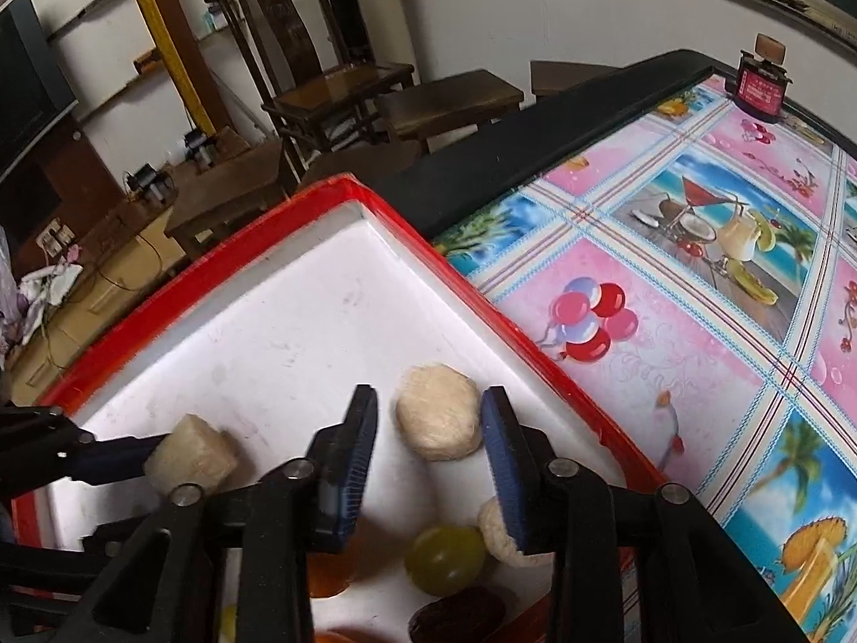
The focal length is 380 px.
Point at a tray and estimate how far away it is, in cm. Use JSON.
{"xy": [328, 298], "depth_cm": 18.3}
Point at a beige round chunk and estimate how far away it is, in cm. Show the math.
Position in the image: (439, 402)
Edge pixels: (435, 364), (440, 459)
Size in the image = √((440 - 435)² + (459 - 364)²) = 95 px
Actual size ≈ 3.2 cm
Distance from the camera = focal length · actual size / size in the image = 380 · 3.2 / 95 = 12.8 cm
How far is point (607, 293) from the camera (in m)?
0.170
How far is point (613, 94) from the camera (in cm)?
29.1
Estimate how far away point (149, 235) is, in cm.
121.2
